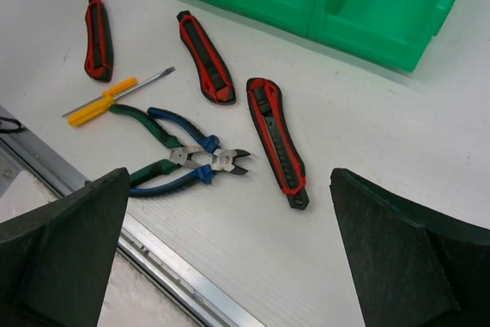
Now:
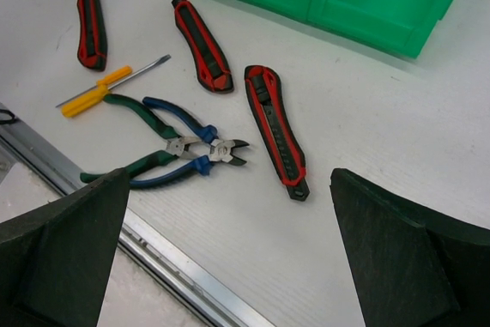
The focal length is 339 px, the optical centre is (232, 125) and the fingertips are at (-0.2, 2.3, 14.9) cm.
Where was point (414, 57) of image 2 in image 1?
[410, 71]
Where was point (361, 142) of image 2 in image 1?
[360, 153]
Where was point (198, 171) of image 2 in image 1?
[201, 179]
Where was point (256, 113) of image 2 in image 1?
[257, 124]
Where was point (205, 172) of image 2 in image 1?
[207, 180]
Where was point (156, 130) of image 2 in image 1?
[160, 140]
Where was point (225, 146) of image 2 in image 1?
[227, 155]
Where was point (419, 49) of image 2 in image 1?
[414, 63]
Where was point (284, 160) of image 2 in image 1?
[284, 170]
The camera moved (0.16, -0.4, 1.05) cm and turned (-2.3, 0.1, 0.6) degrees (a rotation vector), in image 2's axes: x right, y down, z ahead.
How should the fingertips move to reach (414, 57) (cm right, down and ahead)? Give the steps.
Same point in image 1: (410, 71)
Lens distortion: small
With the camera's turn undone = (410, 71) rotated by (2.3, -0.1, -0.6) degrees = (410, 55)
Shift in x = 410 - 414 = -4 px, too small to triangulate
Depth by eye: about 32.5 cm
Right of the camera: about 17.6 cm
Down from the camera: about -6.7 cm
Offset = (right, down, depth) - fingertips = (17.6, -6.7, 32.5) - (-0.2, 2.3, 14.9) = (17.8, -9.0, 17.6) cm
Between the fingers? no
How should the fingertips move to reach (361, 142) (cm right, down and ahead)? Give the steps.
Same point in image 1: (360, 153)
Lens distortion: small
With the camera's turn undone = (360, 153) rotated by (2.3, -0.1, -0.6) degrees = (359, 138)
Shift in y = 138 - 142 = -4 px, too small to triangulate
Depth by eye: about 33.9 cm
Right of the camera = (x - centre x) * depth / focal length = (361 - 232) * 33.9 / 339 = 12.9 cm
Down from the camera = (y - centre y) * depth / focal length = (142 - 125) * 33.9 / 339 = 1.7 cm
Offset = (right, down, depth) - fingertips = (12.9, 1.7, 33.9) - (-0.2, 2.3, 14.9) = (13.1, -0.6, 19.0) cm
Between the fingers? no
